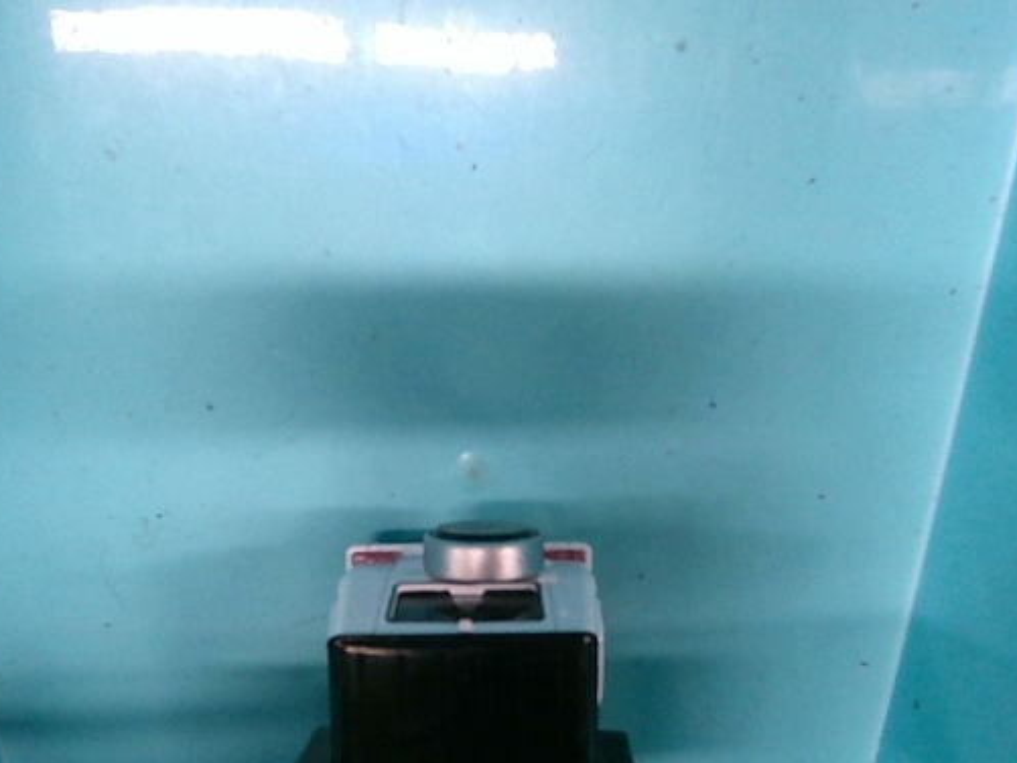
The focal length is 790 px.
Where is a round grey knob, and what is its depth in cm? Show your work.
Pixel: (484, 550)
Edges: (423, 552), (543, 552)
Apparent span = 543 - 423 = 120 px
Real span ~ 2.1 cm
Distance = focal length * real span / apparent span = 790 * 2.1 / 120 = 13.8 cm
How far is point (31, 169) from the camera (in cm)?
14.0
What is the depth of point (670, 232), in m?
0.155
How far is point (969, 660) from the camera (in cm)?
17.3
